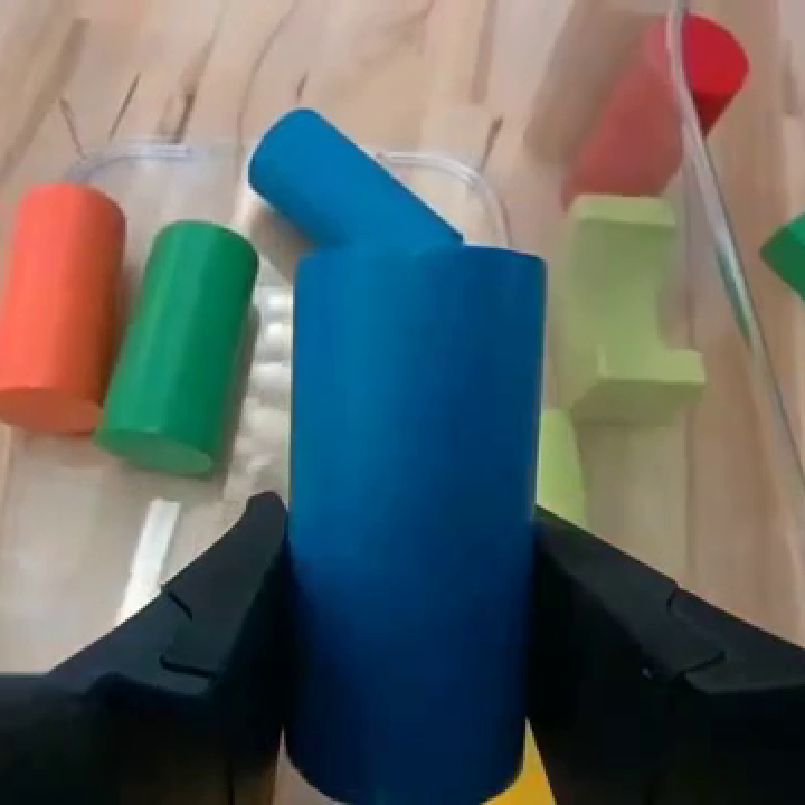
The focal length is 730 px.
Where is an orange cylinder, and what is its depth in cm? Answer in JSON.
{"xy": [52, 307], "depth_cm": 18.0}
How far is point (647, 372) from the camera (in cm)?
18.9
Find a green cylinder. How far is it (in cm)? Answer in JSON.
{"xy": [180, 343], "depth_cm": 17.9}
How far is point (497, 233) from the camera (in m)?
0.238
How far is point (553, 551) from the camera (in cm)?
8.5
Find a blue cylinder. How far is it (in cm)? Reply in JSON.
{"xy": [412, 515], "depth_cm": 7.6}
